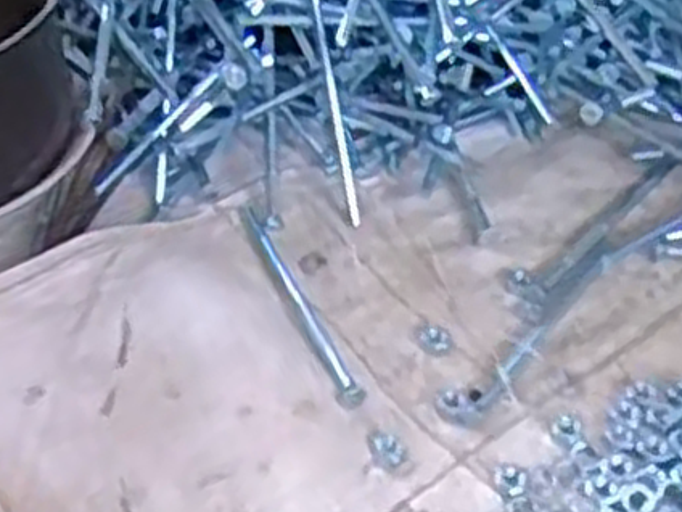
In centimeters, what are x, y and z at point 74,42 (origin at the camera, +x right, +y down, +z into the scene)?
(-14.0, -11.2, 61.9)

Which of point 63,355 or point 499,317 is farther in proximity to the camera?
point 499,317

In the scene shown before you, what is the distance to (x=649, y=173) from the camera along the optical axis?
0.643 meters

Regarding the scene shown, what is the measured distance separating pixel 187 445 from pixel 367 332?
119mm

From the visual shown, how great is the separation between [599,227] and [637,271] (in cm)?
3.7

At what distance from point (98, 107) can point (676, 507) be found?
1.042 ft

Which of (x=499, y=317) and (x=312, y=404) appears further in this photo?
(x=499, y=317)

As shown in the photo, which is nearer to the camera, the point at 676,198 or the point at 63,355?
the point at 63,355

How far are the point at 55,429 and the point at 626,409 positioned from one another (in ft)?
0.804

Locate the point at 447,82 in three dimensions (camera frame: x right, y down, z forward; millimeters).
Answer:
(59, -96, 661)

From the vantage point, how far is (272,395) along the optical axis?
0.511m

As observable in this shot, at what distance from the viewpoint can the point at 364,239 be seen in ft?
2.003

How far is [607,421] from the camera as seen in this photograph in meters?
0.529

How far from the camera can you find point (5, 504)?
460mm

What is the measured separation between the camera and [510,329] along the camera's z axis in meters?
0.571

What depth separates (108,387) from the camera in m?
0.500

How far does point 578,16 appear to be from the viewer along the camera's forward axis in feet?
2.033

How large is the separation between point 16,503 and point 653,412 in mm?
269

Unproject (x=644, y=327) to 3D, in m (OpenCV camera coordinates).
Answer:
(0.143, 0.033, 0.571)

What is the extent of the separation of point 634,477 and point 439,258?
153 mm

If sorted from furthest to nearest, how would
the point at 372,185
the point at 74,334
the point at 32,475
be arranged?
1. the point at 372,185
2. the point at 74,334
3. the point at 32,475

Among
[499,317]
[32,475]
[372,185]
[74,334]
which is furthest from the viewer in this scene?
[372,185]

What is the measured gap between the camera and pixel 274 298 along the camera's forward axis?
566 millimetres
